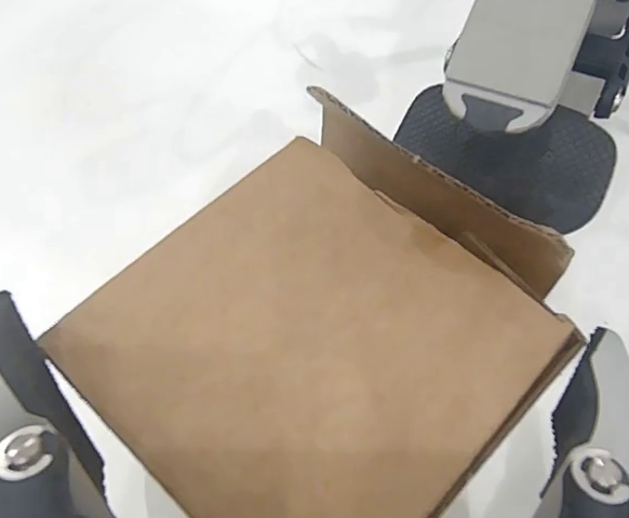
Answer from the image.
the surface at (13,164) depth (from camera) - 247mm
the surface at (569,296) / the surface at (13,164) distance - 253mm
further back: the surface at (53,510) or the surface at (273,486) - The surface at (273,486)
the surface at (217,11) depth value - 302mm
range the surface at (273,486) to the surface at (245,422) - 13mm
depth of the surface at (256,267) - 114mm
more distant of the surface at (569,296) / the surface at (245,422) - The surface at (569,296)
